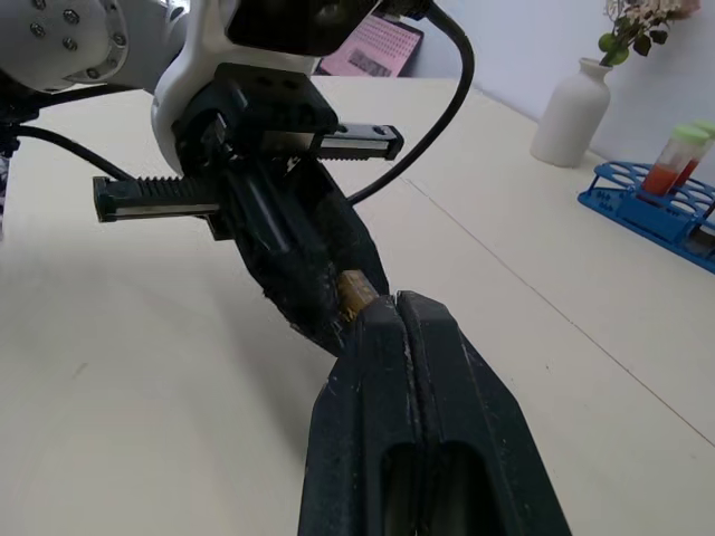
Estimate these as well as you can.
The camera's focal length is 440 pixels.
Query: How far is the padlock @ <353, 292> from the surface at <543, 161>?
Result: 59.0 centimeters
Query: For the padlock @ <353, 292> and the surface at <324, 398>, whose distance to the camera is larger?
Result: The padlock @ <353, 292>
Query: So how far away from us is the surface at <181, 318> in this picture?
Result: 28.2 centimeters
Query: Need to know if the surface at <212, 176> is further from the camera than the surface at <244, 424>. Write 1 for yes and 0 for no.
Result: 0
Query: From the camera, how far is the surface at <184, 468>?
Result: 21.0 centimeters
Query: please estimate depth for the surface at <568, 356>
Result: 31.5 centimeters
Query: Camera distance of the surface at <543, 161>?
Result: 62.6 centimeters
